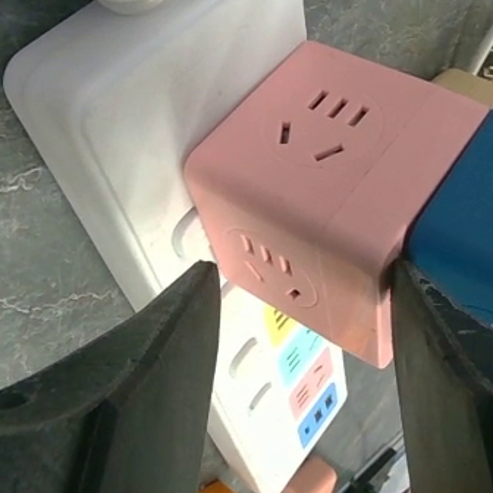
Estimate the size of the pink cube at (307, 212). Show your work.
Physical span: about 7.2 cm
Edge pixels: (272, 304), (366, 60)
Span in the image = sqrt((366 - 272)^2 + (304 - 60)^2) = 261 px
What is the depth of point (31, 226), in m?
0.172
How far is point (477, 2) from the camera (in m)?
0.369
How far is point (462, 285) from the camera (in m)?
0.130
